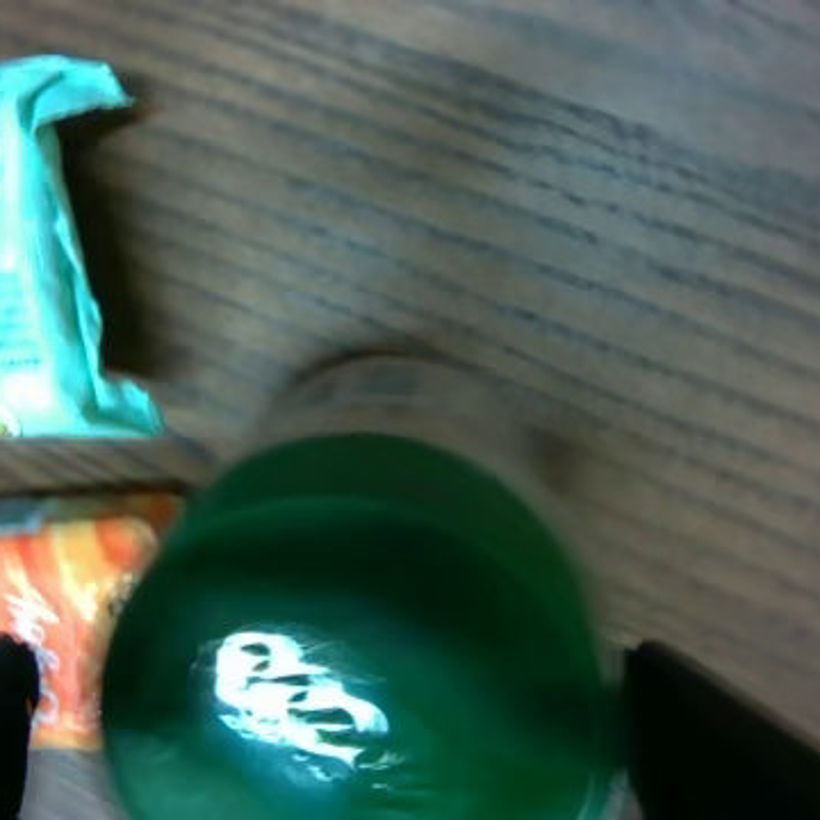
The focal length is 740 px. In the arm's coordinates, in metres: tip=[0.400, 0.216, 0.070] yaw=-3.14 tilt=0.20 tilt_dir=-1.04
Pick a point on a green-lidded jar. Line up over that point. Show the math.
Green-lidded jar: at (358, 670)
Going straight down, the gripper lands at: (342, 678)
Error right in the image ≈ 0.003 m
Error up in the image ≈ 0.010 m
Image right, in the arm's axes = (cos(yaw), sin(yaw)) = (cos(-3.14), sin(-3.14)) = (-1.000, -0.002)
Image up, in the arm's axes = (-sin(yaw), cos(yaw)) = (0.002, -1.000)
Move = error right × image right + error up × image up = 0.003 × (-1.000, -0.002) + 0.010 × (0.002, -1.000) = (-0.003, -0.010) m
Target = tip + move = (0.400, 0.216) + (-0.003, -0.010) = (0.397, 0.206) m
Length of the move = √((-0.003)² + (-0.010)²) = 0.010 m
Lined up to begin with (within 0.02 m)? 0.010 < 0.02, so yes
